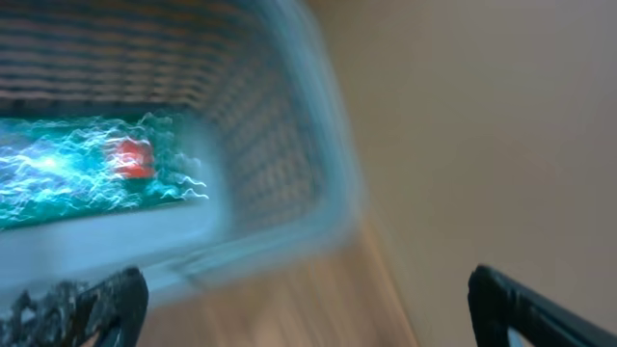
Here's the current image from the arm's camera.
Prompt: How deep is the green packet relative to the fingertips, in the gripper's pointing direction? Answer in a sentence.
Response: In the gripper's forward direction, the gap from the tips to the green packet measures 31.1 cm.

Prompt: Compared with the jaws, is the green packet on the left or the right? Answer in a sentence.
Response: The green packet lies to the gripper's left.

